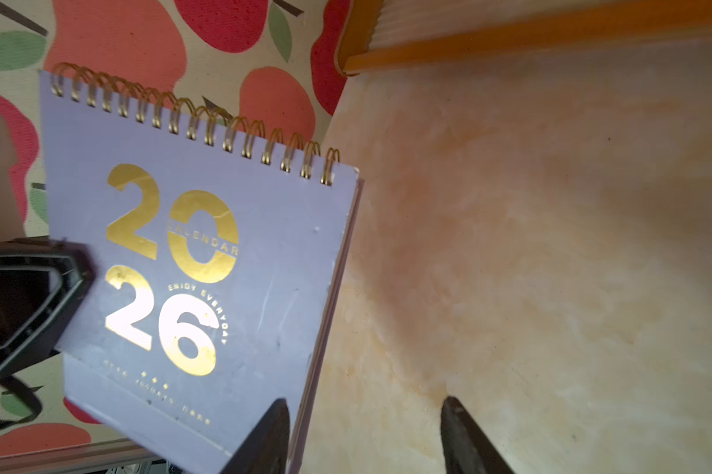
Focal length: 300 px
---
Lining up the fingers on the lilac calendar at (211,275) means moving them 0.074 metres to the left and 0.013 metres up.
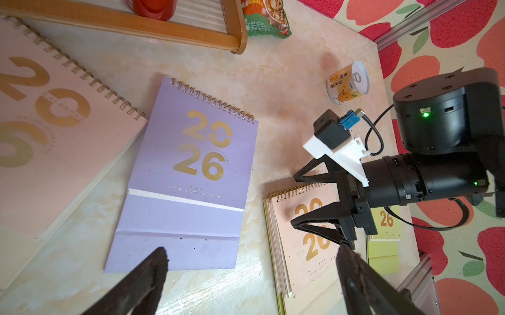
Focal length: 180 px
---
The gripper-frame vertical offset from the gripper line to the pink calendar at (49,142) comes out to 0.025 metres up.
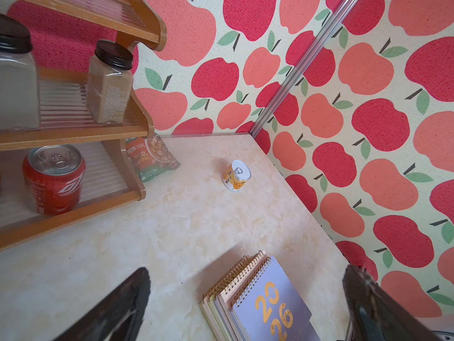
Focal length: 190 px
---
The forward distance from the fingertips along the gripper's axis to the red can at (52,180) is 0.158 metres.
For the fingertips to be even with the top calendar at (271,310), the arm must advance 0.146 metres.
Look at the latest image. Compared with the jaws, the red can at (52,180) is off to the left.
